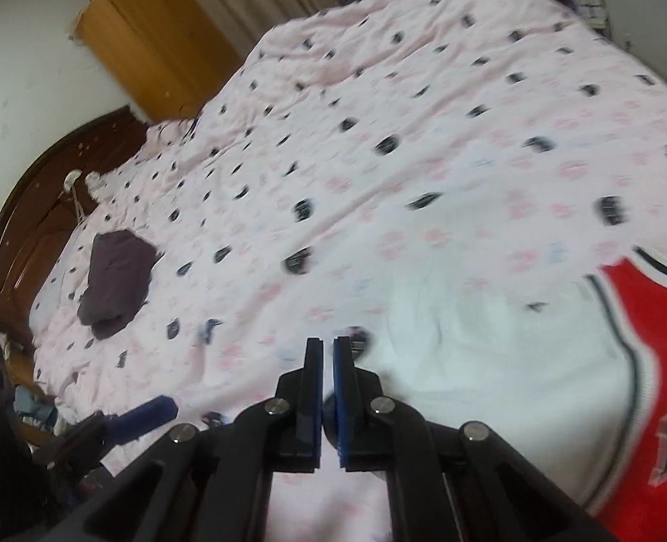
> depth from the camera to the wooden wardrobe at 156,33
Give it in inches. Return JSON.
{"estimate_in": 45}
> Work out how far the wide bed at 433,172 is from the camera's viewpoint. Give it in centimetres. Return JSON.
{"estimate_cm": 30}
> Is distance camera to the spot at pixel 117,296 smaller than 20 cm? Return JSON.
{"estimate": false}
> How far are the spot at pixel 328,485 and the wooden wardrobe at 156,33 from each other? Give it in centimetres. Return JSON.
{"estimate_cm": 206}
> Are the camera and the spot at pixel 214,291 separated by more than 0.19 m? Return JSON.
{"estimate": true}
